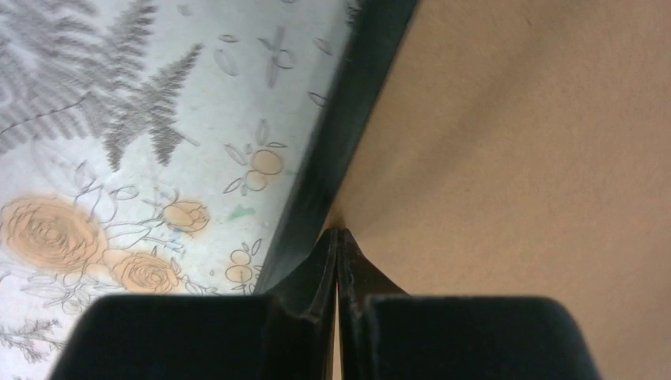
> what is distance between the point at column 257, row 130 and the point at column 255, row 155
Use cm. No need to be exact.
Approximately 1 centimeter.
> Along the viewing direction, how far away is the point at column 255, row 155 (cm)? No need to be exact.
Approximately 14 centimeters.
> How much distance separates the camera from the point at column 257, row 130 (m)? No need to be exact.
Approximately 0.14 meters.
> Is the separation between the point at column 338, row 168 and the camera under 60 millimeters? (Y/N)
N.
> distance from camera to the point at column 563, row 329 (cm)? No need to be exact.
Approximately 3 centimeters.
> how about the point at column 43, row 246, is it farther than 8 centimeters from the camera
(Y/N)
Y.
